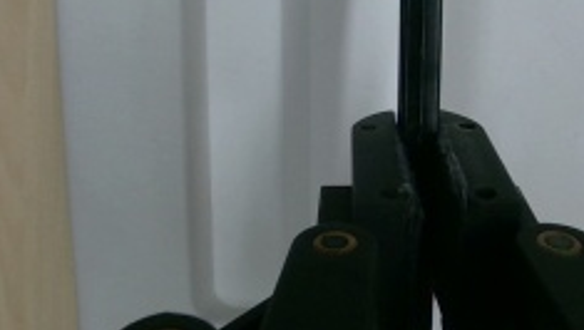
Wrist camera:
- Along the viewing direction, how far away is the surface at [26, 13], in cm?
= 29.8
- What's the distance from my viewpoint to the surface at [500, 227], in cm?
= 7.7
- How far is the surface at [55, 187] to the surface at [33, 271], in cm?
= 5.2
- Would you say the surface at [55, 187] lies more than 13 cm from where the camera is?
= yep
